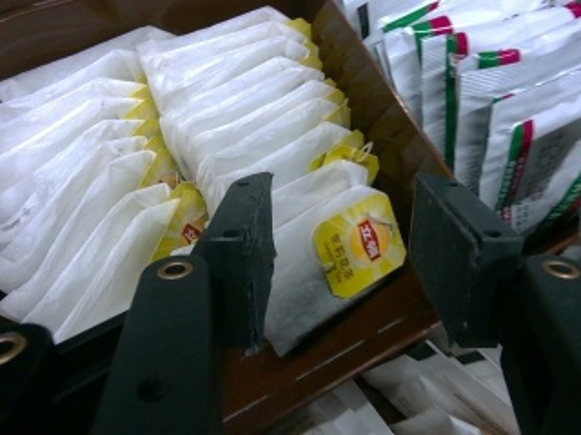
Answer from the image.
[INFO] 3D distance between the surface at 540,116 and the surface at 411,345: 3.1 inches
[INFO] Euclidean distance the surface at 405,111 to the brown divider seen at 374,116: 0.6 inches
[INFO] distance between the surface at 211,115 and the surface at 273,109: 0.8 inches
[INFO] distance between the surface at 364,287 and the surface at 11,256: 4.0 inches
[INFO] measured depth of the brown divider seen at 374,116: 5.2 inches
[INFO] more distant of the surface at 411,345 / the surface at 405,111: the surface at 405,111
